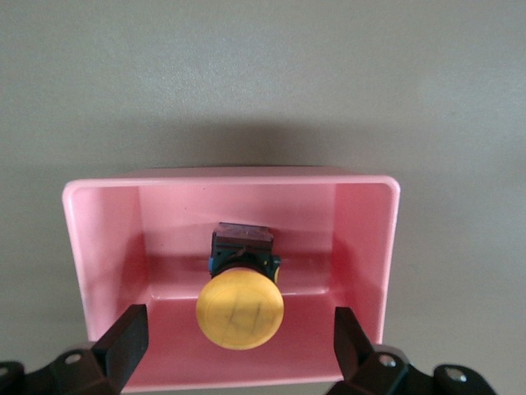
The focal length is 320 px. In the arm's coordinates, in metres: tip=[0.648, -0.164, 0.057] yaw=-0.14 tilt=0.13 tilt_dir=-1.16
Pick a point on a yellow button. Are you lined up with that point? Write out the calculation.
Yellow button: at (239, 311)
Where the gripper would land: (244, 314)
Offset right in the image ≈ -0.002 m
Offset up in the image ≈ 0.016 m
Image right, in the arm's axes = (cos(yaw), sin(yaw)) = (cos(-0.14), sin(-0.14)) = (0.990, -0.140)
Image up, in the arm's axes = (-sin(yaw), cos(yaw)) = (0.140, 0.990)
Move = offset right × image right + offset up × image up = -0.002 × (0.990, -0.140) + 0.016 × (0.140, 0.990) = (0.000, 0.016) m
Target = tip + move = (0.648, -0.164) + (0.000, 0.016) = (0.648, -0.148) m
Length of the move = √(0.000² + 0.016²) = 0.016 m
Lined up (within 0.02 m)? 0.016 < 0.02, so yes
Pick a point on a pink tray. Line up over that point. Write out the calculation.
Pink tray: at (102, 247)
Where the gripper would land: (244, 314)
Offset right in the image ≈ -0.068 m
Offset up in the image ≈ 0.038 m
Image right, in the arm's axes = (cos(yaw), sin(yaw)) = (cos(-0.14), sin(-0.14)) = (0.990, -0.140)
Image up, in the arm's axes = (-sin(yaw), cos(yaw)) = (0.140, 0.990)
Move = offset right × image right + offset up × image up = -0.068 × (0.990, -0.140) + 0.038 × (0.140, 0.990) = (-0.062, 0.047) m
Target = tip + move = (0.648, -0.164) + (-0.062, 0.047) = (0.586, -0.117) m
Length of the move = √((-0.062)² + 0.047²) = 0.078 m
Lined up already (within 0.02 m)? 0.078 ≥ 0.02, so no
